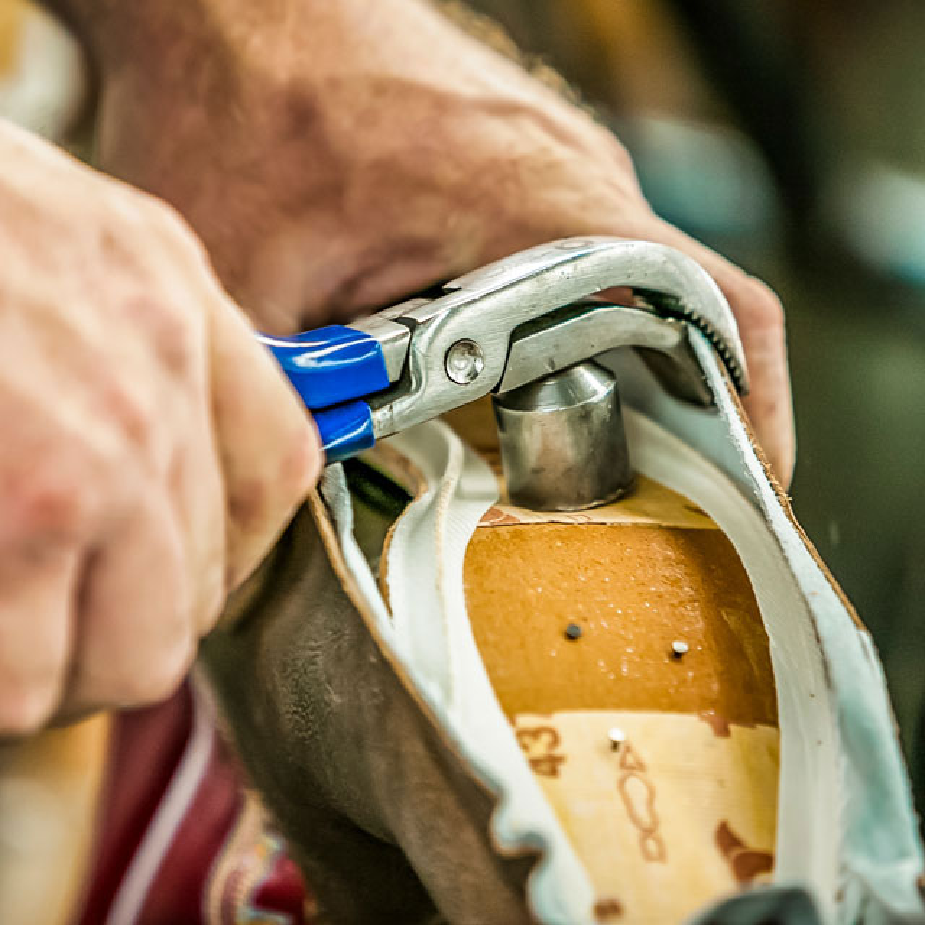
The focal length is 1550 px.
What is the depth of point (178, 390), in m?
0.269
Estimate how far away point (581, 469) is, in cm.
36.4
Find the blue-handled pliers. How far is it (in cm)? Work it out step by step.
Pixel: (506, 337)
Endpoints: (294, 385), (714, 289)
Size in pixels = √((714 - 294)² + (385 - 289)²) = 431 px
Physical size ≈ 9.8 cm
Depth = focal length × physical size / size in pixels = 1550 × 9.8 / 431 = 35.2 cm
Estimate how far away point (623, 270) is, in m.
0.363
